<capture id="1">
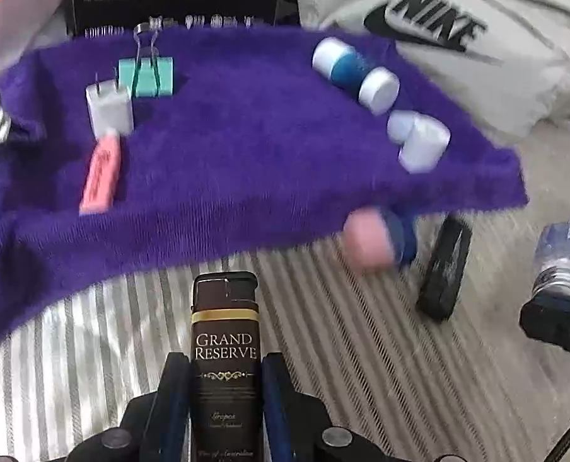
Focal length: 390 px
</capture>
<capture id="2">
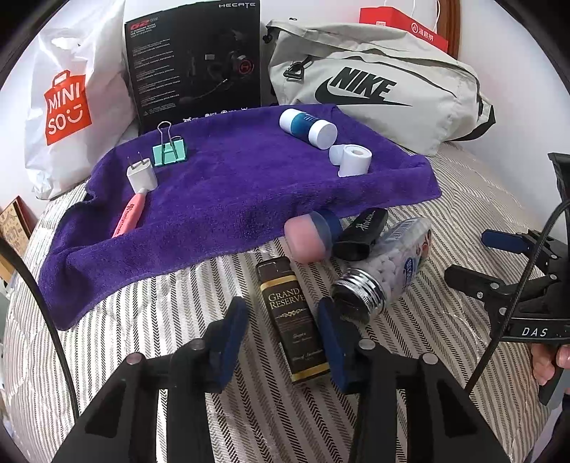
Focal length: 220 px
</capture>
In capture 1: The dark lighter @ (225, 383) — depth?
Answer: around 11.3 centimetres
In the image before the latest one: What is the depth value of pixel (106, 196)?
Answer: around 18.2 centimetres
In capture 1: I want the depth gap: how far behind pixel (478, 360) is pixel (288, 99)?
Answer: around 11.3 centimetres
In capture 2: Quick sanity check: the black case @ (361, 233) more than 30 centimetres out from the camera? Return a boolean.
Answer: false
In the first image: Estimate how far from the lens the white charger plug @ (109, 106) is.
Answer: around 21.4 centimetres
